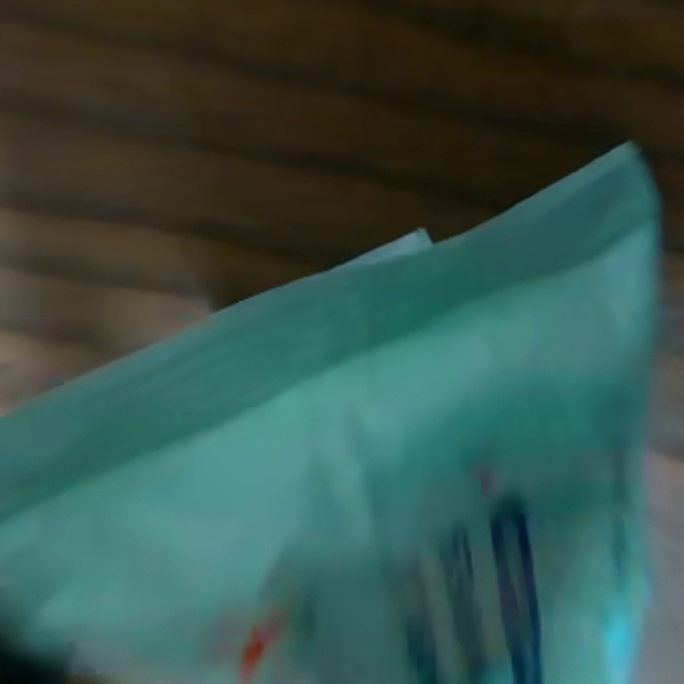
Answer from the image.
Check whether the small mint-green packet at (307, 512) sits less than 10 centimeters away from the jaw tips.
yep
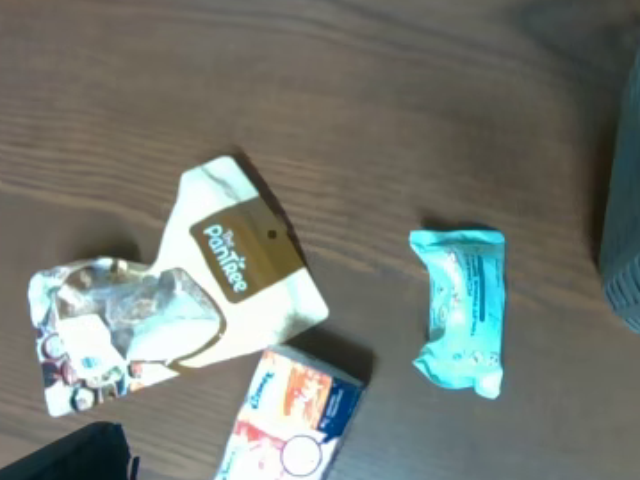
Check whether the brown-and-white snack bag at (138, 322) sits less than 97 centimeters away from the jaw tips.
yep
